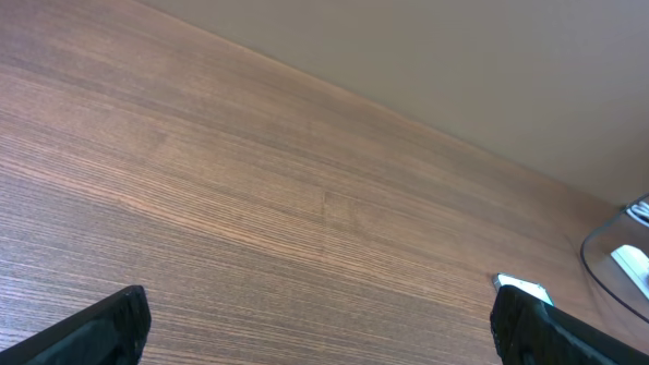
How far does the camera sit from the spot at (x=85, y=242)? approx. 226 mm
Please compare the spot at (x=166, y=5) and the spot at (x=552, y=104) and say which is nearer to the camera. the spot at (x=166, y=5)
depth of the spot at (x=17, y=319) approx. 182 mm
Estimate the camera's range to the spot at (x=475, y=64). approx. 572 mm
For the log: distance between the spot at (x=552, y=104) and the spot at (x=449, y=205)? approx. 331 mm
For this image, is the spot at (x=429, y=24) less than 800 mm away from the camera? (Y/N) Y
